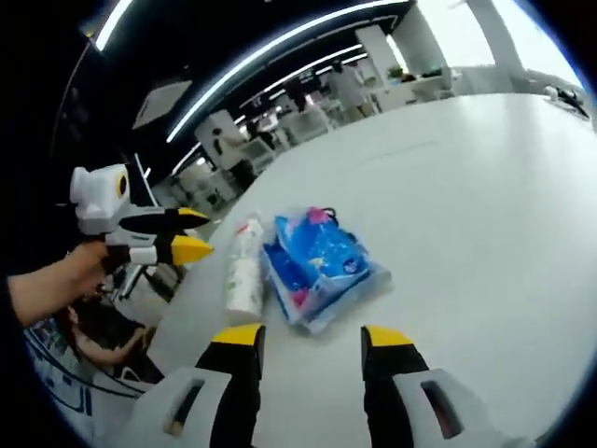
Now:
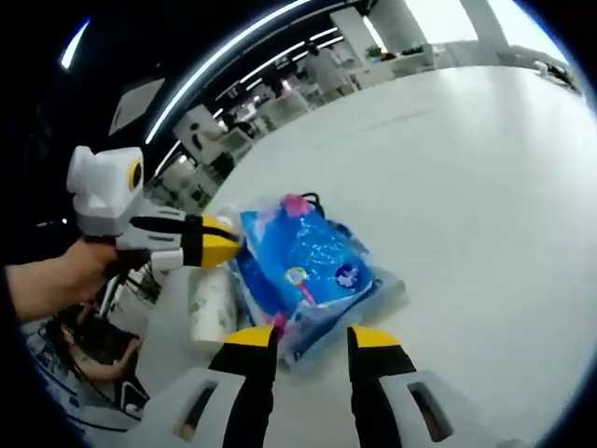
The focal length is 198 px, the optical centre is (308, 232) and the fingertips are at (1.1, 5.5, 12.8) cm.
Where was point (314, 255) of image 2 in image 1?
[329, 251]
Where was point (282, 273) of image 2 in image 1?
[306, 261]
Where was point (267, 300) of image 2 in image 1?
[292, 281]
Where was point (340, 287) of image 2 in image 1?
[345, 272]
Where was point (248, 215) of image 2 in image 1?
[281, 219]
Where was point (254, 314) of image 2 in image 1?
[280, 291]
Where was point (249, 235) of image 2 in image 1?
[281, 234]
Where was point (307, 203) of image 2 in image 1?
[326, 215]
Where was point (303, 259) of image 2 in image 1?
[320, 253]
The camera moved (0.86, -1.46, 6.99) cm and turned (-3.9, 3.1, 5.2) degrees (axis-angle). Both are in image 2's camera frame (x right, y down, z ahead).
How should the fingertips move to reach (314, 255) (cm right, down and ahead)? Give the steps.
Same point in image 1: (329, 251)
Lens distortion: small
Without the rotation = (329, 251) rotated by (3.9, -3.1, -5.2) degrees = (319, 236)
Disparity in y = 236 - 255 = -19 px
Pixels from centre = 236 - 232 = 4 px
Depth = (focal length * move down - pixels from centre * move ahead) / disparity = (198 * (-1.46) - 4 * 6.99) / (-19) = (-289.08 - 27.96) / (-19) = -317.04 / (-19) = 16.7 cm
Right of the camera = (x - centre x) * depth / focal length = (314 - 308) * 16.7 / 198 = 0.5 cm
Down from the camera = (y - centre y) * depth / focal length = (255 - 232) * 16.7 / 198 = 1.9 cm
Offset = (right, down, depth) - fingertips = (0.5, 1.9, 16.7) - (1.1, 5.5, 12.8) = (-0.6, -3.6, 3.9) cm
Would the fingertips close on that exact spot? no
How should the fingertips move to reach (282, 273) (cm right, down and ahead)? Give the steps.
Same point in image 1: (306, 261)
Lens distortion: small
Without the rotation = (306, 261) rotated by (3.9, -3.1, -5.2) degrees = (297, 248)
Disparity in y = 248 - 273 = -25 px
Pixels from centre = 248 - 232 = 16 px
Depth = (focal length * move down - pixels from centre * move ahead) / disparity = (198 * (-1.46) - 16 * 6.99) / (-25) = (-289.08 - 111.84) / (-25) = -400.92 / (-25) = 16.0 cm
Right of the camera = (x - centre x) * depth / focal length = (282 - 308) * 16.0 / 198 = -2.1 cm
Down from the camera = (y - centre y) * depth / focal length = (273 - 232) * 16.0 / 198 = 3.3 cm
Offset = (right, down, depth) - fingertips = (-2.1, 3.3, 16.0) - (1.1, 5.5, 12.8) = (-3.2, -2.2, 3.2) cm
Would the fingertips close on that exact spot? no
